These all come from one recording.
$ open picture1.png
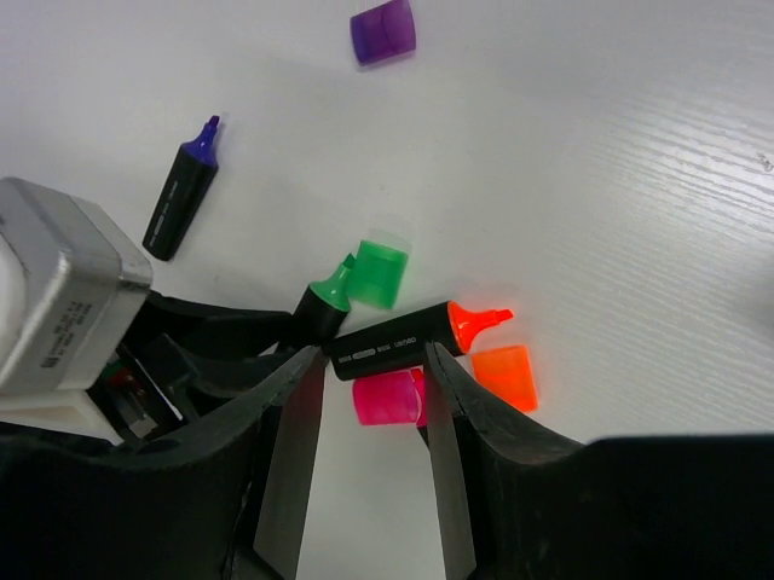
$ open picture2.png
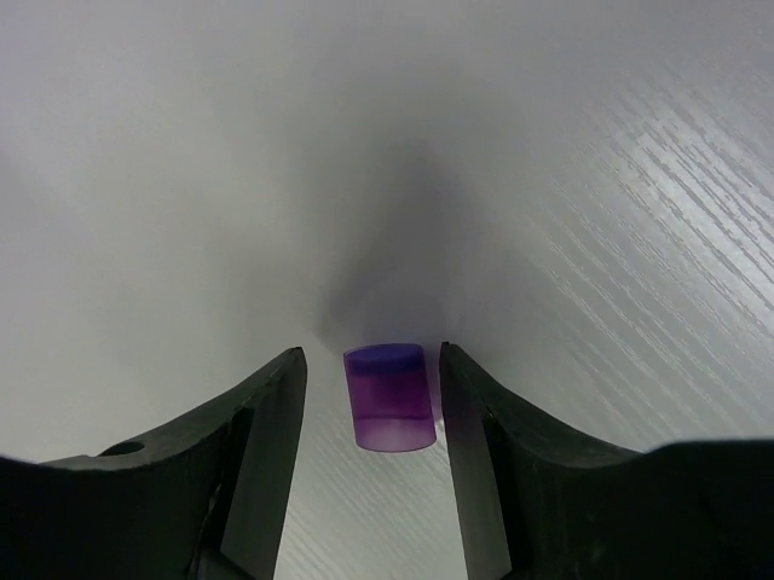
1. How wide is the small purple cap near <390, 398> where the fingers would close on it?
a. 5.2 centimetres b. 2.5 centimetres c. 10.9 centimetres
b
